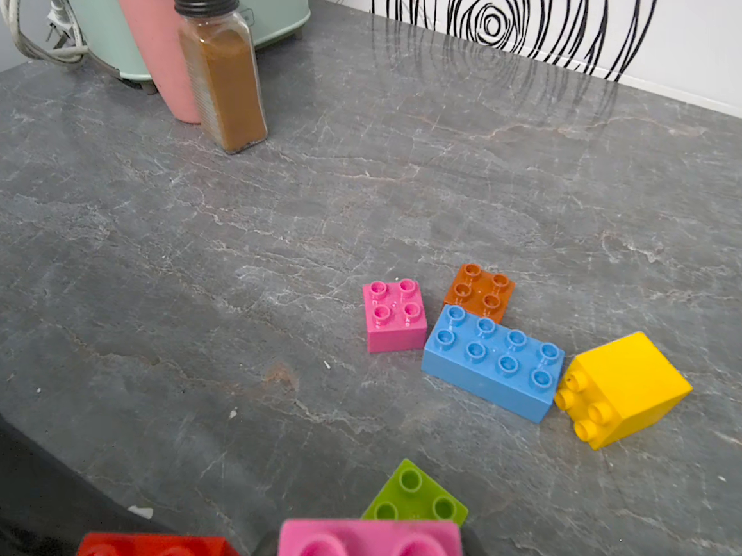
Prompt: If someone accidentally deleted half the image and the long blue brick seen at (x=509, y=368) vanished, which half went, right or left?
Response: right

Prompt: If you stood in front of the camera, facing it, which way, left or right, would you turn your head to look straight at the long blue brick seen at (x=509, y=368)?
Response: left

